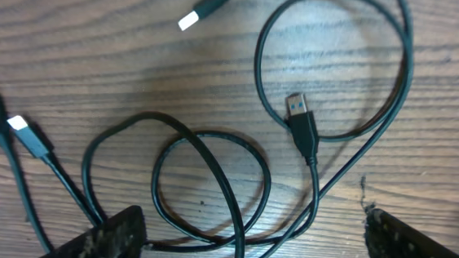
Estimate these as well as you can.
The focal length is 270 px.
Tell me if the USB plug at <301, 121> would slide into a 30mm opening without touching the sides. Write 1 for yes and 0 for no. 1
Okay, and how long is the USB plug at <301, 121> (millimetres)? 50mm, roughly.
